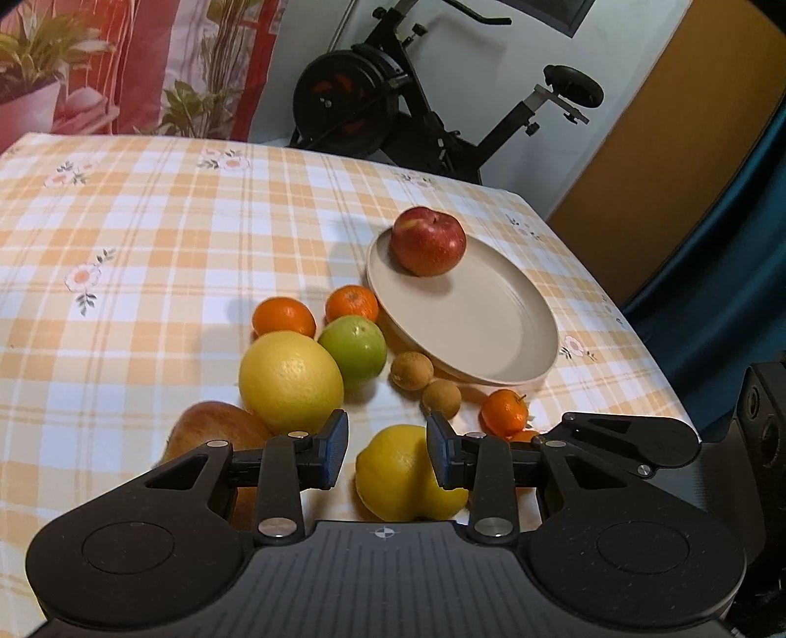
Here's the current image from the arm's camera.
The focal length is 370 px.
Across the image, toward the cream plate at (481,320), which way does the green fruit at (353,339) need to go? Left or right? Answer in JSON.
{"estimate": "right"}
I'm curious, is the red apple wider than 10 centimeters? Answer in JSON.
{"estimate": false}
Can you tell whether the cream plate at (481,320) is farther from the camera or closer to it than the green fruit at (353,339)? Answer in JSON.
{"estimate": "farther"}
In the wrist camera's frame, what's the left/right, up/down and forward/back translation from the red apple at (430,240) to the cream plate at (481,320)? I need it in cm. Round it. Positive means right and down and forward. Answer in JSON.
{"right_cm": 5, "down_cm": 6, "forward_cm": 4}
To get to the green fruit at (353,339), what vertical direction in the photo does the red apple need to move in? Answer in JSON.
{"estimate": "down"}
